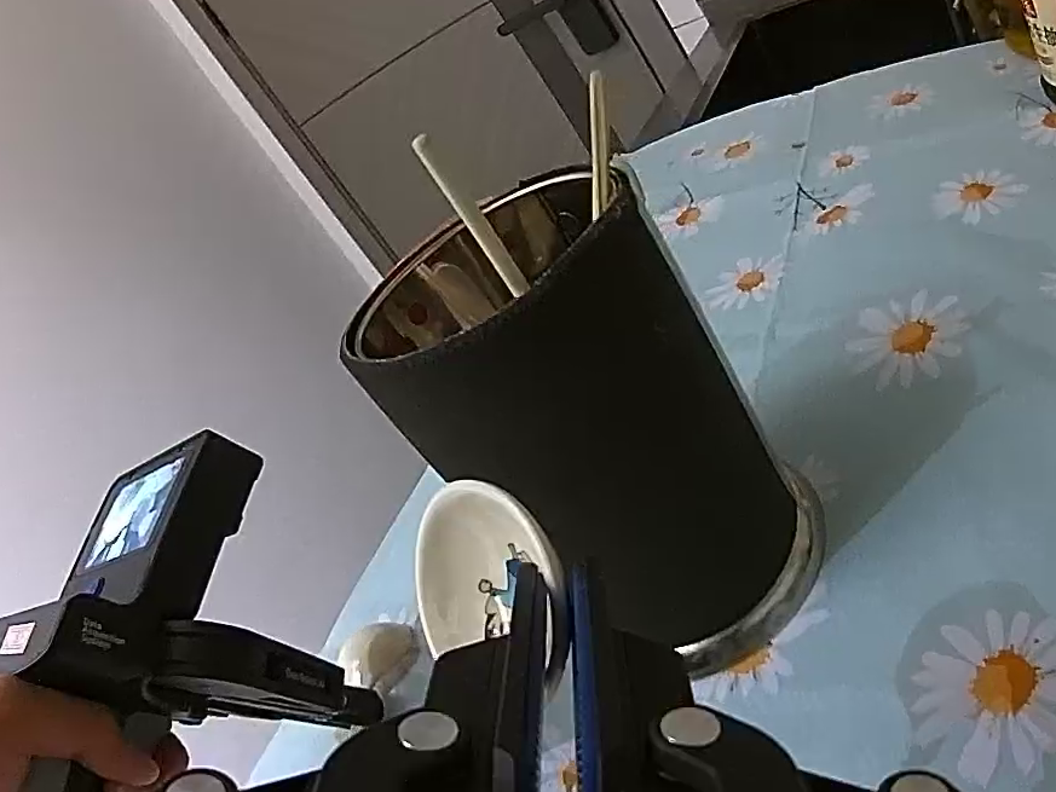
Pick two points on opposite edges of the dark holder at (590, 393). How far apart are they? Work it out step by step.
True size ≈ 19.1 cm
Edge pixels: (460, 226), (718, 667)
Size in the image = sqrt((718 - 460)^2 + (667 - 226)^2) = 511 px
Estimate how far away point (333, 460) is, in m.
1.665
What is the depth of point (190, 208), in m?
1.425
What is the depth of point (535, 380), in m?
0.196
